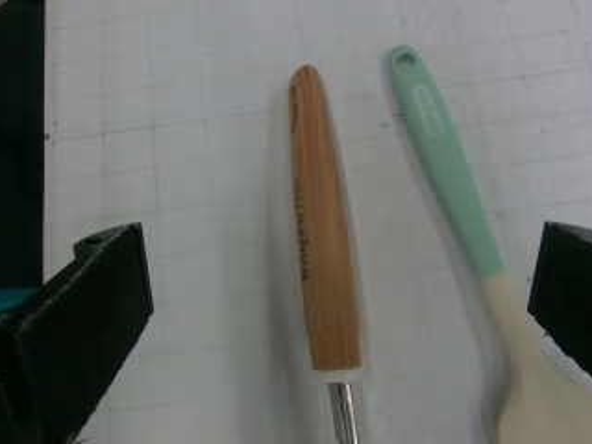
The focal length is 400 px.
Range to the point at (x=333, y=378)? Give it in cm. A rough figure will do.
13
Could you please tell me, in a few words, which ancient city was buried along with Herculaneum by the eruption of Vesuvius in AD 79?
The Roman city of Pompeii
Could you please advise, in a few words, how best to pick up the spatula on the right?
Grip it gently by the handle
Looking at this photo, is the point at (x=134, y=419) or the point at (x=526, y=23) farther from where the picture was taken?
point at (x=526, y=23)
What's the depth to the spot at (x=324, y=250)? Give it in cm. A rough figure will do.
14
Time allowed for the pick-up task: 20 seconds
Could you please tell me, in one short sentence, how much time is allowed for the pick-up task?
The pick-up task is allowed 20 seconds.
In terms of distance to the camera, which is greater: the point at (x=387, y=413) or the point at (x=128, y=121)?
point at (x=128, y=121)
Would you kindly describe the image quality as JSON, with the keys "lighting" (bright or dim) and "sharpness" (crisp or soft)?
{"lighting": "dim", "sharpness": "soft"}
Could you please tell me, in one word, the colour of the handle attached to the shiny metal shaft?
Brown
